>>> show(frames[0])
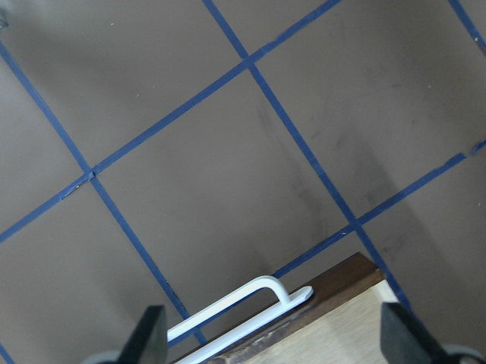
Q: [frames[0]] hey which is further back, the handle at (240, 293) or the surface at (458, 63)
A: surface at (458, 63)
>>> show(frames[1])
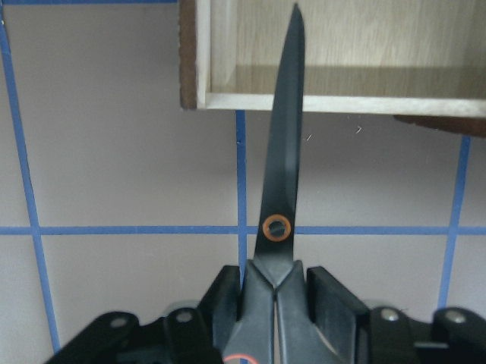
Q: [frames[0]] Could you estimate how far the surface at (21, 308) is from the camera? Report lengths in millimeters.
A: 468
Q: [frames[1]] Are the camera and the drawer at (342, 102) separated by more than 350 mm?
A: no
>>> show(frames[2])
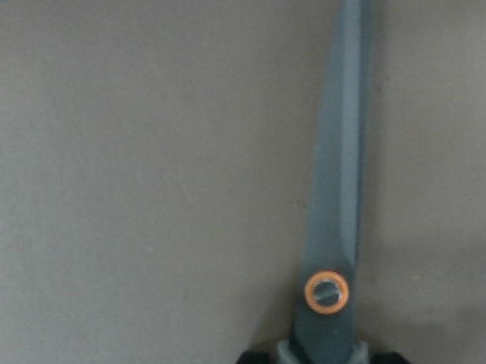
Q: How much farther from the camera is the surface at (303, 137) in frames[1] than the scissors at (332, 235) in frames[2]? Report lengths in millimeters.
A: 238
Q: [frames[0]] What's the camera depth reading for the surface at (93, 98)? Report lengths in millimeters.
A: 442
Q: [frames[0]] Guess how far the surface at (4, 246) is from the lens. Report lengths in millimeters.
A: 463
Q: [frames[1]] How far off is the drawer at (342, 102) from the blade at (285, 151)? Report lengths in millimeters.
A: 120
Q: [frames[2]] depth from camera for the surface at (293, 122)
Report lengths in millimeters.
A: 141
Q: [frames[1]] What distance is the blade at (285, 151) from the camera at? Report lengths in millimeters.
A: 139
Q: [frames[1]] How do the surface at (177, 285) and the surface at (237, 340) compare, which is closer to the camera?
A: surface at (237, 340)
